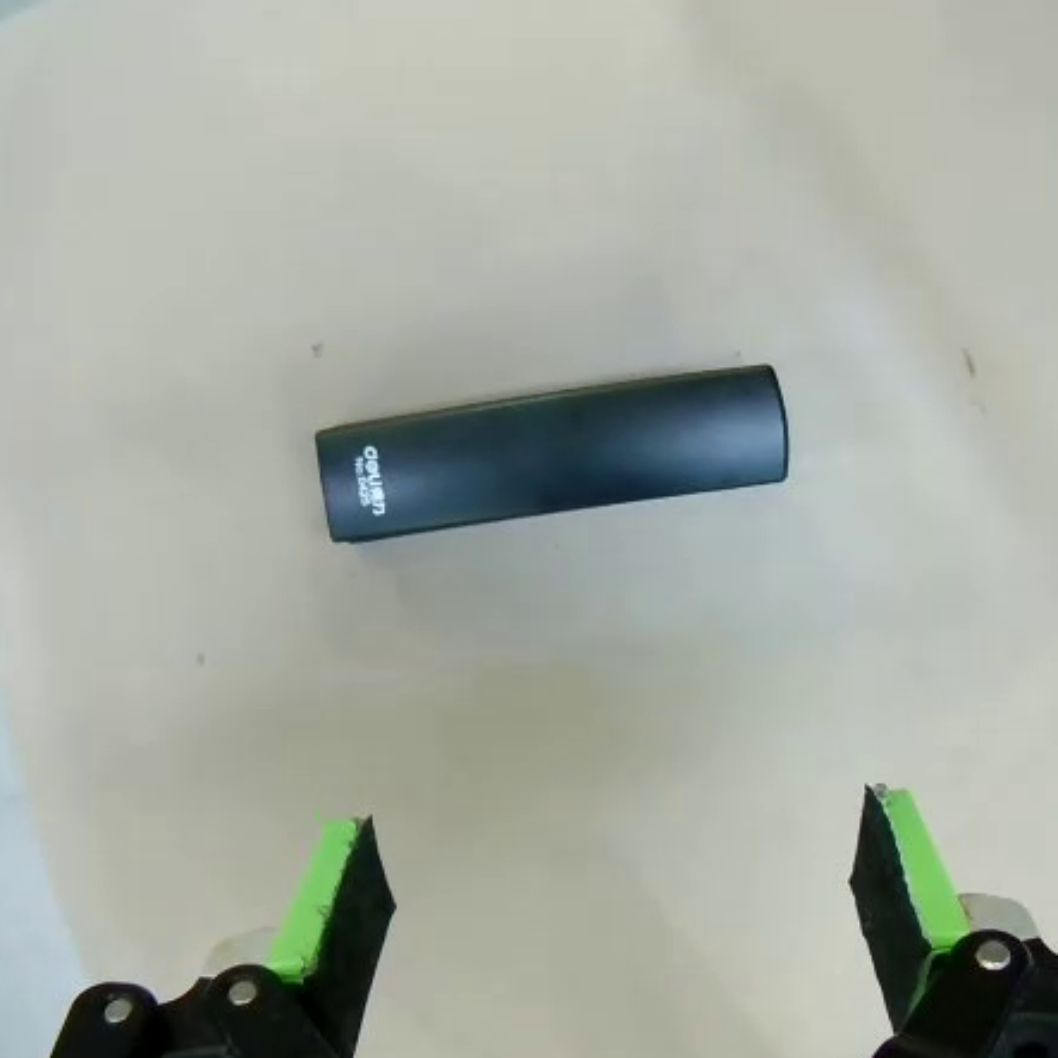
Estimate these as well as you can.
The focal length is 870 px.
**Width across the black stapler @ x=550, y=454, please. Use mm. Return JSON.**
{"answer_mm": 27}

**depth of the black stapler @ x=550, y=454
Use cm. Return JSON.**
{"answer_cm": 19.4}

